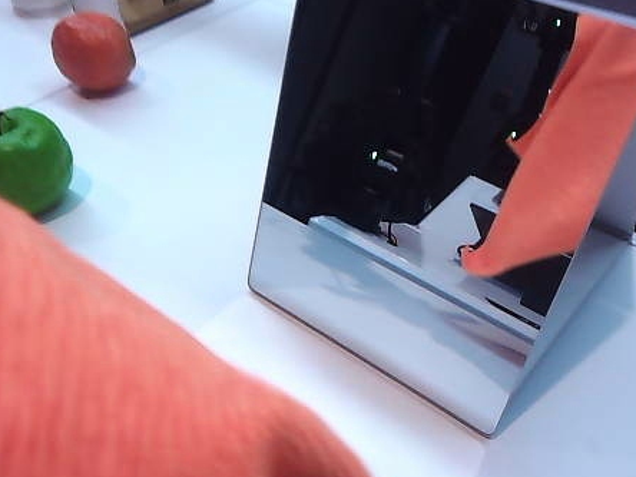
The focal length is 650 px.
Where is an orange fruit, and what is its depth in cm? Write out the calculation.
Pixel: (92, 46)
Endpoints: (57, 63), (129, 39)
Size in the image = √((129 - 57)² + (63 - 39)²) = 76 px
Real size ≈ 7.0 cm
Depth = focal length × real size / size in the image = 650 × 7.0 / 76 = 59.9 cm
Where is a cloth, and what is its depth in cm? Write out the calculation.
Pixel: (569, 153)
Endpoints: (511, 268), (624, 26)
Size in the image = √((624 - 511)² + (268 - 26)²) = 267 px
Real size ≈ 11.9 cm
Depth = focal length × real size / size in the image = 650 × 11.9 / 267 = 29.0 cm
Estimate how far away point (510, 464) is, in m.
0.37
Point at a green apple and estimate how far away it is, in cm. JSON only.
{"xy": [12, 153], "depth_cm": 46.7}
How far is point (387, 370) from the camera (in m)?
0.41
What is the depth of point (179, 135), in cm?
59.6
